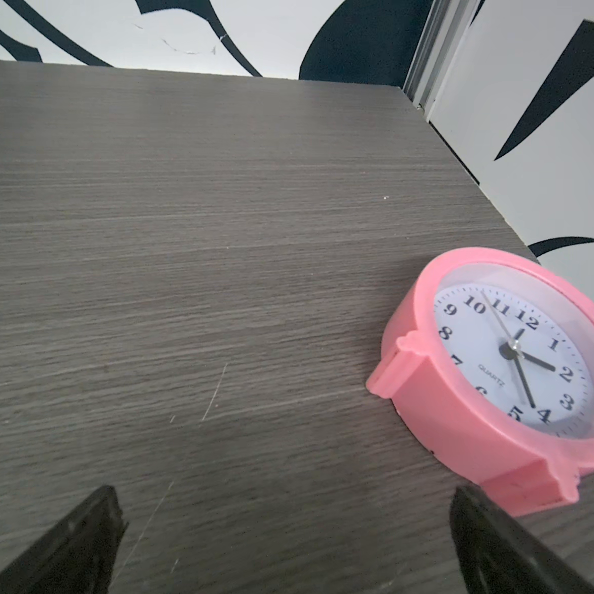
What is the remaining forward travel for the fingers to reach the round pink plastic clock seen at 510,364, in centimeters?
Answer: 6.5 cm
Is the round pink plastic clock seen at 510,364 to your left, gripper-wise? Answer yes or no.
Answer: No
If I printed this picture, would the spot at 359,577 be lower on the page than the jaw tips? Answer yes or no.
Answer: Yes
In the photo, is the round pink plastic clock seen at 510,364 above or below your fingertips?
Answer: Above
